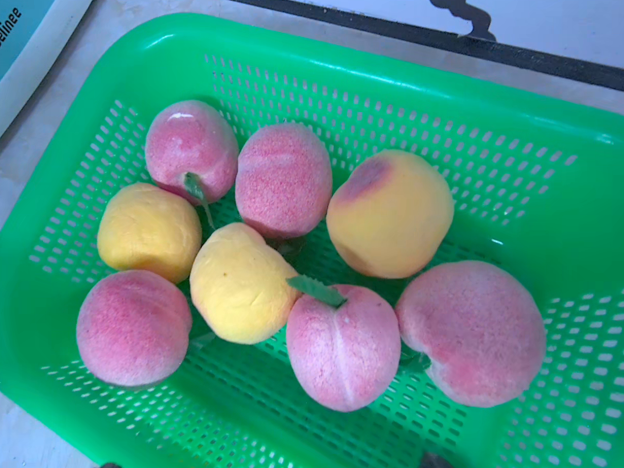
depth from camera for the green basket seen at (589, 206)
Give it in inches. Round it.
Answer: The green basket seen at (589, 206) has a depth from the camera of 8 in.
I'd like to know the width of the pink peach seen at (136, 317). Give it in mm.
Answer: The real-world width of the pink peach seen at (136, 317) is close to 68 mm.
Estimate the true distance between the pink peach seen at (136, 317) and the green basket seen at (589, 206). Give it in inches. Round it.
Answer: The distance of the pink peach seen at (136, 317) from the green basket seen at (589, 206) is about 11 in.
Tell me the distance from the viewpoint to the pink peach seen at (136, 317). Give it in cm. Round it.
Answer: The depth of the pink peach seen at (136, 317) is 21 cm.
